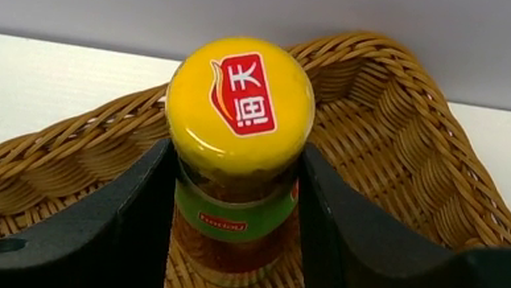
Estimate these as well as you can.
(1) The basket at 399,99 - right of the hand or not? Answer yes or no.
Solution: yes
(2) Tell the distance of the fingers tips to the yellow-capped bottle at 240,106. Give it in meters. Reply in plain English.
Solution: Around 0.03 meters to the yellow-capped bottle at 240,106.
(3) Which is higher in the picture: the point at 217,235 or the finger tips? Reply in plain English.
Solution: The finger tips are higher in the picture.
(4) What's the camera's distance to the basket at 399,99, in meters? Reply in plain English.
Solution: Around 0.28 meters.
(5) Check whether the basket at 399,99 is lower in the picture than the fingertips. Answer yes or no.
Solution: No.
